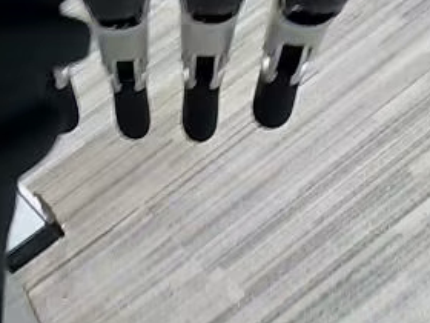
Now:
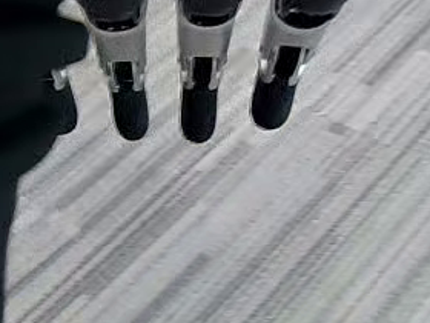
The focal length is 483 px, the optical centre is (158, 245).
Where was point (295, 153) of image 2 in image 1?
out of view
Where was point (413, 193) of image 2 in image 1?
out of view
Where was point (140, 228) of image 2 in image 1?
[321, 301]
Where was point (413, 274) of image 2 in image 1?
out of view
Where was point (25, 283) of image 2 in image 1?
out of view
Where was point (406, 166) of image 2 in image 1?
out of view
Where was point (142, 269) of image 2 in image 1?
out of view
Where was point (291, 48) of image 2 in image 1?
on the gripper
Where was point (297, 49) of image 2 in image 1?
on the gripper
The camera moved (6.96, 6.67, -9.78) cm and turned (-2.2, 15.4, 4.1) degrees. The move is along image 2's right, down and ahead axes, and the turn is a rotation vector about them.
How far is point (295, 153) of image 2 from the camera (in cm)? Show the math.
Match in image 1: out of view, so can't triangulate
Depth by eye ≈ 80.4 cm
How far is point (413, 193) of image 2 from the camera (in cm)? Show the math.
Match in image 1: out of view, so can't triangulate
Depth by eye ≈ 72.0 cm
